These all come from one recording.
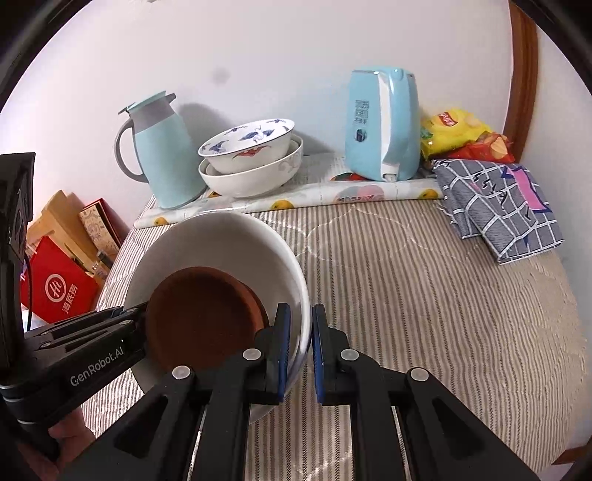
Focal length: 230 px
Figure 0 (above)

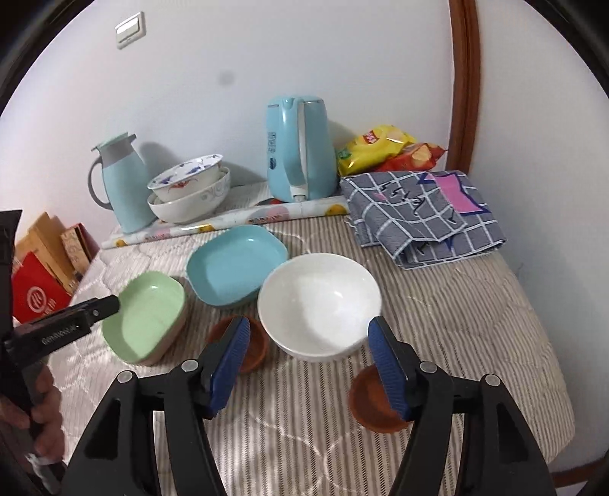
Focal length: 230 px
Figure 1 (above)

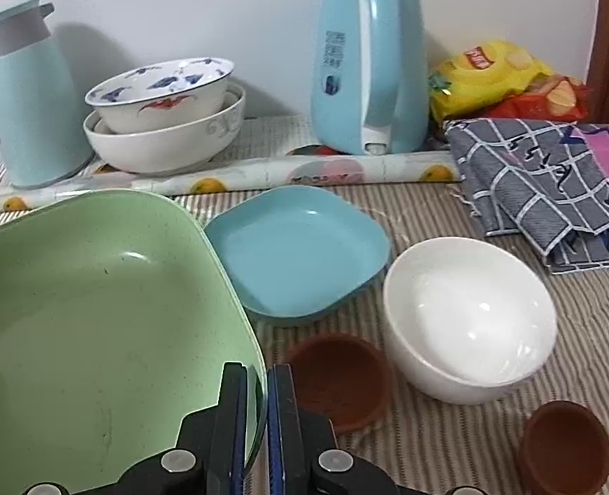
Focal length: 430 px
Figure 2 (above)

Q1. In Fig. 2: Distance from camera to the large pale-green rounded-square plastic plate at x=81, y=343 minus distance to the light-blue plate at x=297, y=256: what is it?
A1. Just about -218 millimetres.

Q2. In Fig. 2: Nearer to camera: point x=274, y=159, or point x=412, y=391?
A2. Point x=412, y=391 is closer to the camera.

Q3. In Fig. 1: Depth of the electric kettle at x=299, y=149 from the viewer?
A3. The camera is 330 millimetres from the electric kettle at x=299, y=149.

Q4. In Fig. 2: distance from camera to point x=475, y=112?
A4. 514 millimetres, roughly.

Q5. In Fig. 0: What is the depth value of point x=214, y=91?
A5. Its depth is about 368 millimetres.

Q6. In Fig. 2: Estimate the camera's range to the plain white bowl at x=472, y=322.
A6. Around 301 millimetres.

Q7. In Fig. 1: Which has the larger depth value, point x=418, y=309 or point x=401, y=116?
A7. My answer is point x=401, y=116.

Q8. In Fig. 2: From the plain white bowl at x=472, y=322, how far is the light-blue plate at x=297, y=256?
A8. roughly 156 millimetres

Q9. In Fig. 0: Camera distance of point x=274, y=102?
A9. About 399 millimetres.

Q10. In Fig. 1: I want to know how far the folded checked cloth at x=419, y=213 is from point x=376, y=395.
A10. 283 millimetres

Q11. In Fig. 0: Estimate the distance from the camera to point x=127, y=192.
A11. It's about 541 millimetres away.

